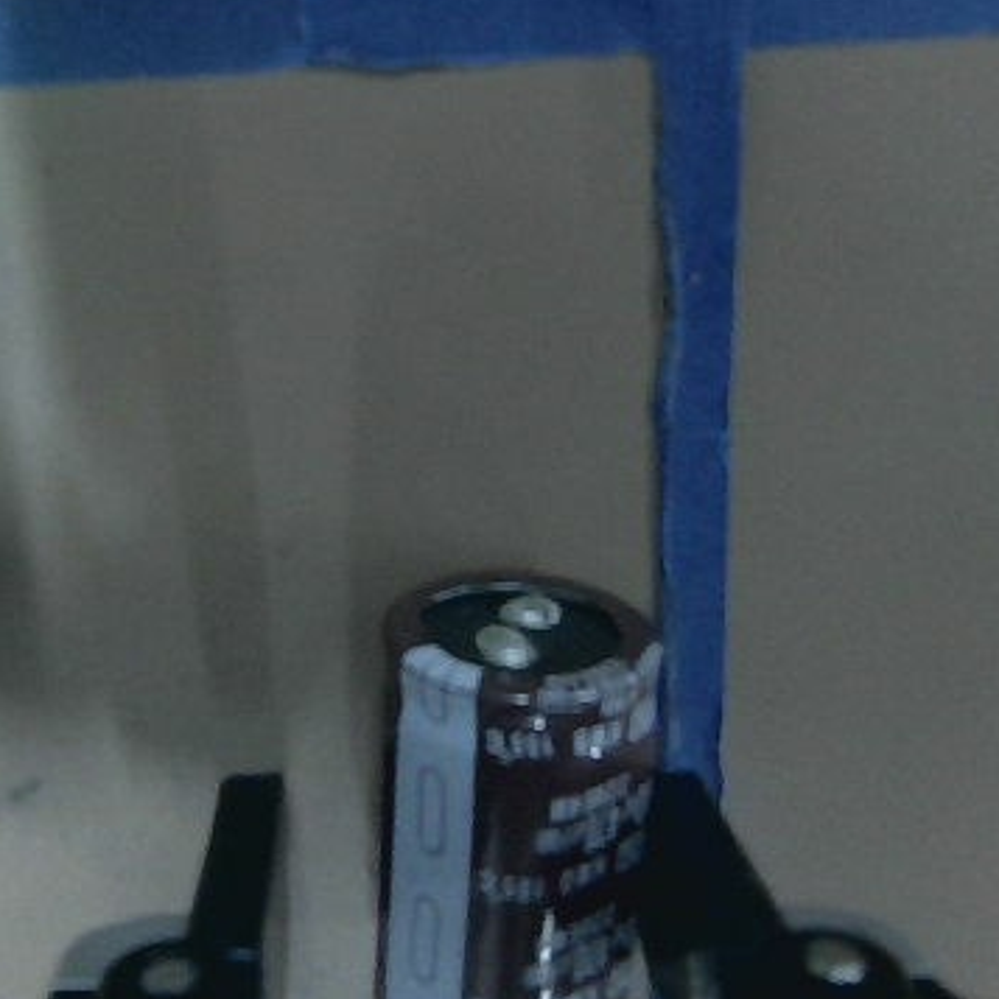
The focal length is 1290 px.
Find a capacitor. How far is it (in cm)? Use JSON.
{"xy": [521, 675], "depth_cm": 13.3}
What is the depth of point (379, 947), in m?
0.150
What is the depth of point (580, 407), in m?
0.150
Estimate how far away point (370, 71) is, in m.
0.139
